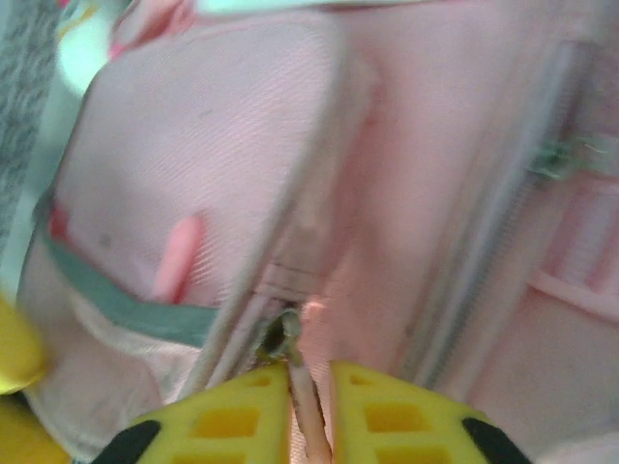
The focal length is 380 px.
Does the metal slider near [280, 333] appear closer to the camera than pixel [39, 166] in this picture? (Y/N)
Y
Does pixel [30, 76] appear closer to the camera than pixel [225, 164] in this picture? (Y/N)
N
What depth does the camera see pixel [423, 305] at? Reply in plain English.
It's roughly 11.5 centimeters from the lens.
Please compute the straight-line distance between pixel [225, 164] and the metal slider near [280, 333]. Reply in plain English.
Roughly 5.4 centimeters.
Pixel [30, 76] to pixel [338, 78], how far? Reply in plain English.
The distance is about 68.4 centimeters.
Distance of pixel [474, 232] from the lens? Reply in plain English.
11.1 centimeters or so.
